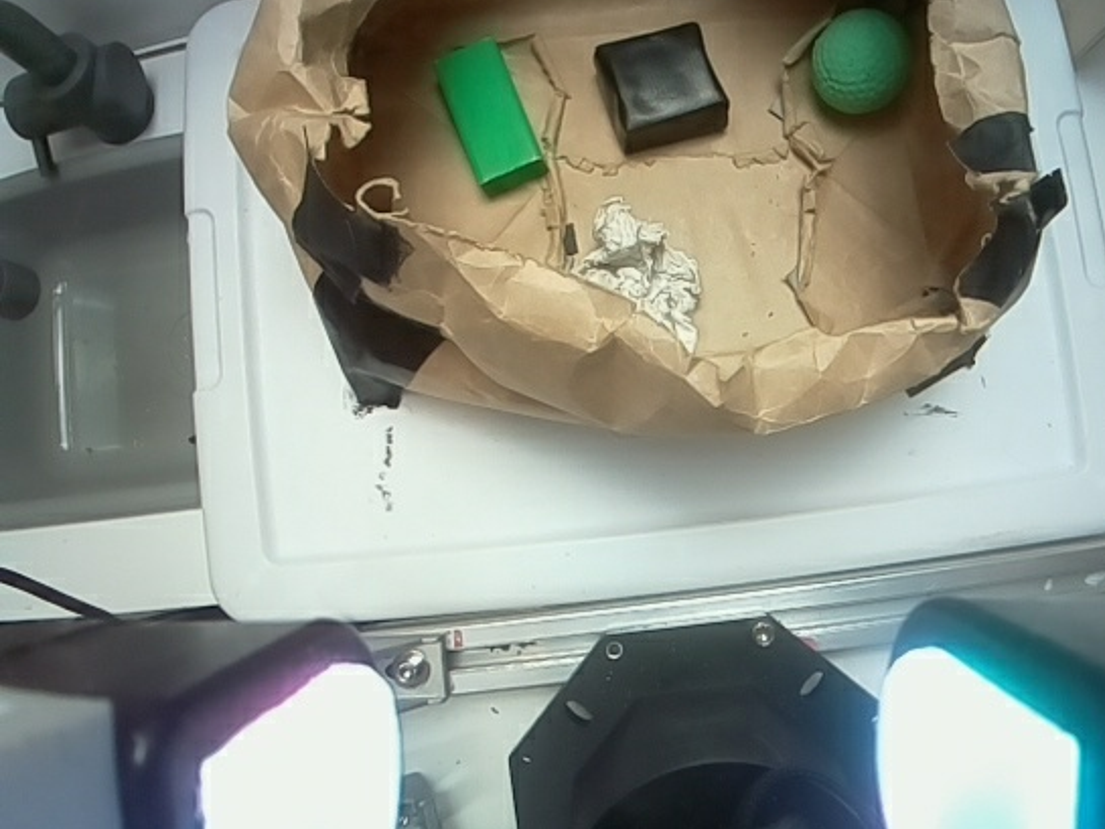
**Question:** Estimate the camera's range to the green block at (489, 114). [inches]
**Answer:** 11.3 inches

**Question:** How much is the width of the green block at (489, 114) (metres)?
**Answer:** 0.031 metres

